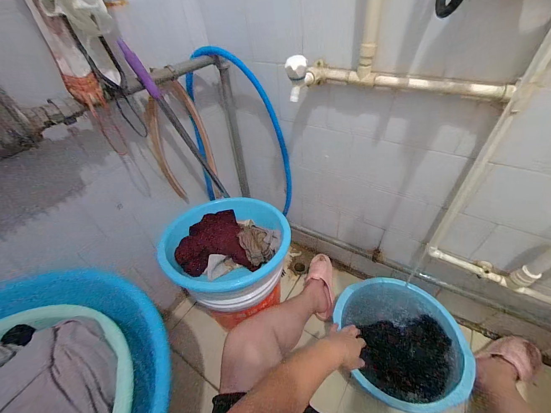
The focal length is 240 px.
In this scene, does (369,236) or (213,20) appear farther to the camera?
(369,236)

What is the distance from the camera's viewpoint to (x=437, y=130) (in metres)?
0.523

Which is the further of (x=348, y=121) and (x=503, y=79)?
(x=348, y=121)

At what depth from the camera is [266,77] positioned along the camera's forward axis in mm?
657

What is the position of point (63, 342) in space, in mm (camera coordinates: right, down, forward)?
(-321, 206, 366)

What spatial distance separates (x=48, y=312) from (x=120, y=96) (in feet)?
1.488

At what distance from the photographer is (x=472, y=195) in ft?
1.880

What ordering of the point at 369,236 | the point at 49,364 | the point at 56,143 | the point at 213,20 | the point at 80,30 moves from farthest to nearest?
the point at 369,236 > the point at 213,20 > the point at 56,143 > the point at 80,30 > the point at 49,364

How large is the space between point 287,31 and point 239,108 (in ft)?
0.881

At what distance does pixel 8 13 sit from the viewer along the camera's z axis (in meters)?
0.452

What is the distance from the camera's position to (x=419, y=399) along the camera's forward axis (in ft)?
2.013

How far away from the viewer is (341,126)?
64.6 centimetres

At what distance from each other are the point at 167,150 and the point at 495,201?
836 mm

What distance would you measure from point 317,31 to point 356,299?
74.7 cm

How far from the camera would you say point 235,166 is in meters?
0.905

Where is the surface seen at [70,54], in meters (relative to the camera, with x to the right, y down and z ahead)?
(-0.336, -0.248, 0.396)

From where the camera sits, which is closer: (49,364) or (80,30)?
(49,364)

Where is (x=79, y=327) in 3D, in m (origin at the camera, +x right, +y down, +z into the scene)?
(-0.310, 0.191, 0.384)

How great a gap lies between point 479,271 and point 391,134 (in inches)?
17.53

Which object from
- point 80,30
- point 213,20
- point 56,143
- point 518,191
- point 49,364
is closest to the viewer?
point 49,364

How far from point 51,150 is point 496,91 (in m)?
0.804

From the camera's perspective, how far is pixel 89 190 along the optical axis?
1.785 ft

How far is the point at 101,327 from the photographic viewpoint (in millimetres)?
405
